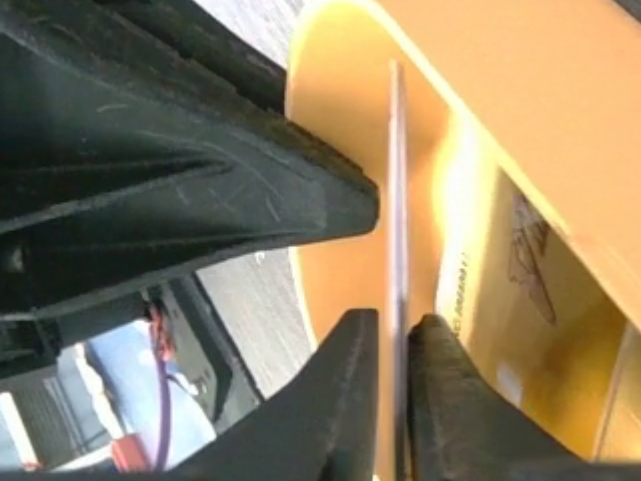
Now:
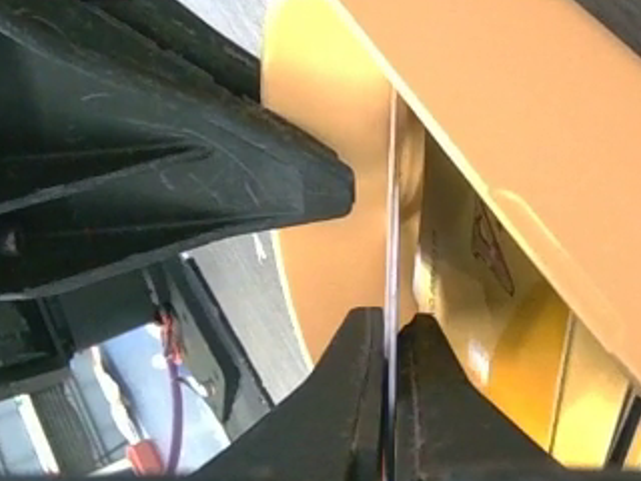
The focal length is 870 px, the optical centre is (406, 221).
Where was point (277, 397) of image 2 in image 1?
[267, 397]
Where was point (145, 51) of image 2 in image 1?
[162, 49]
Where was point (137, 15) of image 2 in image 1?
[152, 10]
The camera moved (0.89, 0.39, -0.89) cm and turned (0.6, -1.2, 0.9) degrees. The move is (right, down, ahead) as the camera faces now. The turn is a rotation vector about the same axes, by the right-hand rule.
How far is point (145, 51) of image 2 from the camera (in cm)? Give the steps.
In image 1: (162, 49)
Lens distortion: small
Corrected for the turn = (162, 49) rotated by (-0.6, 1.2, -0.9) degrees = (179, 63)
Disparity in x = 179 − 145 = 34 px
Pixels from centre = 179 − 406 = -227 px
Depth = (focal length × move right − pixels from centre × move ahead) ÷ disparity = (870 × 0.89 − (-227) × (-0.89)) ÷ 34 = (774.3 − 202.03) ÷ 34 = 572.27 ÷ 34 = 16.8 cm
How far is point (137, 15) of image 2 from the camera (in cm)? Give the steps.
In image 1: (152, 10)
Lens distortion: small
Corrected for the turn = (152, 10) rotated by (-0.6, 1.2, -0.9) degrees = (169, 25)
Disparity in x = 169 − 137 = 32 px
Pixels from centre = 169 − 406 = -237 px
Depth = (focal length × move right − pixels from centre × move ahead) ÷ disparity = (870 × 0.89 − (-237) × (-0.89)) ÷ 32 = (774.3 − 210.93) ÷ 32 = 563.37 ÷ 32 = 17.6 cm
